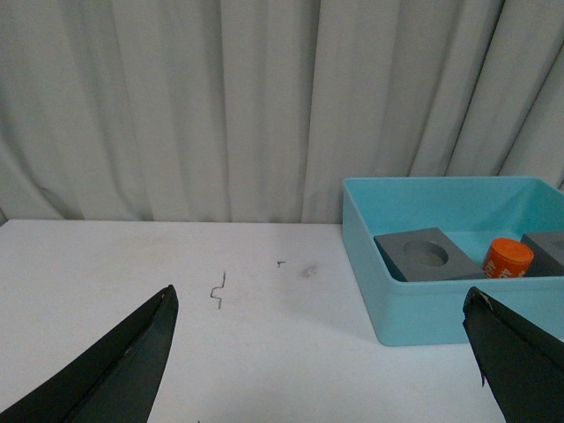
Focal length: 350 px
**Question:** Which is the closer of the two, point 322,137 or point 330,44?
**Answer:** Point 330,44

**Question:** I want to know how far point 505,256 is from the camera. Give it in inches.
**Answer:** Approx. 15.7 in

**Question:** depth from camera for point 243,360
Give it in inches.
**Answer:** Approx. 15.1 in

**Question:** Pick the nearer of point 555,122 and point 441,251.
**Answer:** Point 441,251

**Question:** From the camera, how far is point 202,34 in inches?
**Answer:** Approx. 17.5 in

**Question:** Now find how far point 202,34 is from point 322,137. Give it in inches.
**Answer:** Approx. 8.2 in

